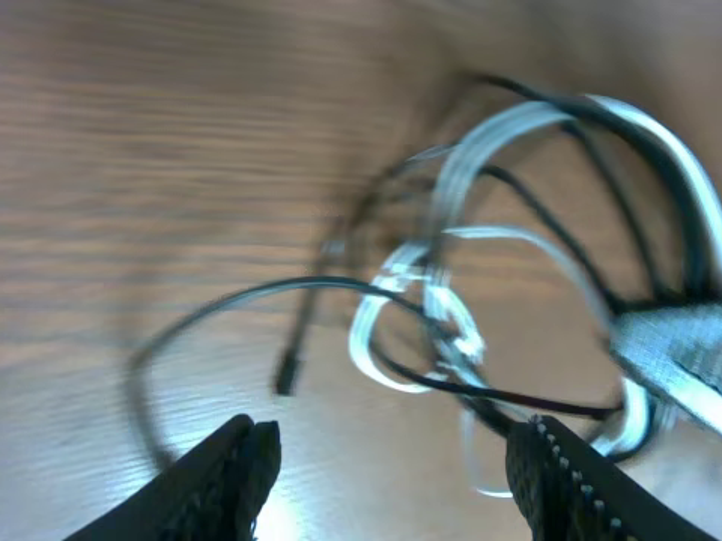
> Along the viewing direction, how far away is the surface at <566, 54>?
The surface at <566, 54> sits about 356mm away.
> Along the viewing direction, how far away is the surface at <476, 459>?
The surface at <476, 459> sits about 332mm away.
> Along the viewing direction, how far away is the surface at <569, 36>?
The surface at <569, 36> sits about 356mm away.
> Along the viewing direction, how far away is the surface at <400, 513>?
The surface at <400, 513> sits about 310mm away.
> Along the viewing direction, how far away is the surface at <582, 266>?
The surface at <582, 266> sits about 367mm away.
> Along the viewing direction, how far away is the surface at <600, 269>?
The surface at <600, 269> sits about 374mm away.
